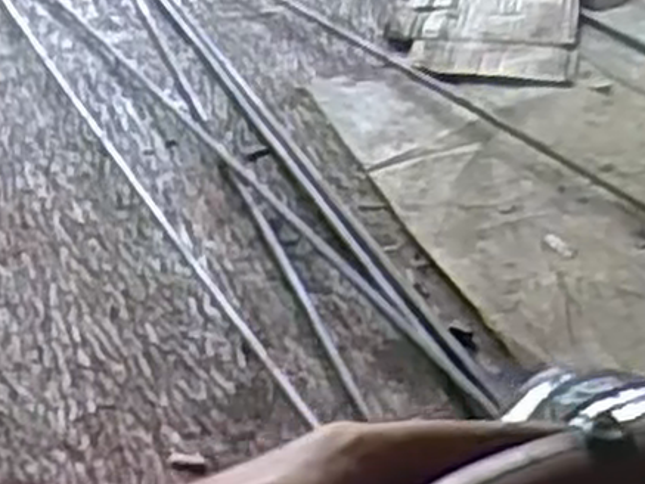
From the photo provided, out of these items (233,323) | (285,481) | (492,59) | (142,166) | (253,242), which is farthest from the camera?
(492,59)

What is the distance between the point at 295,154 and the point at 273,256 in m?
0.220

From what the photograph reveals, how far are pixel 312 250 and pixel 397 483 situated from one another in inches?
36.25

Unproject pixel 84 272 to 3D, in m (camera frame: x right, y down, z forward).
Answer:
(-0.243, 0.031, 1.229)

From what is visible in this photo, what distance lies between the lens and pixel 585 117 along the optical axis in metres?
1.468

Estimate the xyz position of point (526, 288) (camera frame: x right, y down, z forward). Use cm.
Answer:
(20.2, 4.6, 115.9)

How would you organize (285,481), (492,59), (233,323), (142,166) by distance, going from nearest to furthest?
(285,481), (233,323), (142,166), (492,59)

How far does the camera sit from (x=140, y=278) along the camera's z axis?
1.213m

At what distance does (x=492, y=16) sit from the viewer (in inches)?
68.01

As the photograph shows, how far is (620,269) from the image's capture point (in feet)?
3.855

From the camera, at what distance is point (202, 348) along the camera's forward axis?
112.1 cm

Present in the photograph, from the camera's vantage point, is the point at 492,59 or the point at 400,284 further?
the point at 492,59

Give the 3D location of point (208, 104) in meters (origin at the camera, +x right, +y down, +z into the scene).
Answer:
(-0.143, -0.175, 1.512)

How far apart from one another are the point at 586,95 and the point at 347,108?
0.312 metres

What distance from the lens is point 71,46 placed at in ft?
5.524

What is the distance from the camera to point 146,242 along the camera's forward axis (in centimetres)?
126.0

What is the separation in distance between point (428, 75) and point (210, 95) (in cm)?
29.5

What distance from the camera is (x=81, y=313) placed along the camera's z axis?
1174 millimetres

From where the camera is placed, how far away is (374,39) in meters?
1.700

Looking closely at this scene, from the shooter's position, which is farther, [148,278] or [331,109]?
[331,109]

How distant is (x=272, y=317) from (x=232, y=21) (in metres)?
0.754

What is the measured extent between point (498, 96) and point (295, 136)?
27.1 centimetres
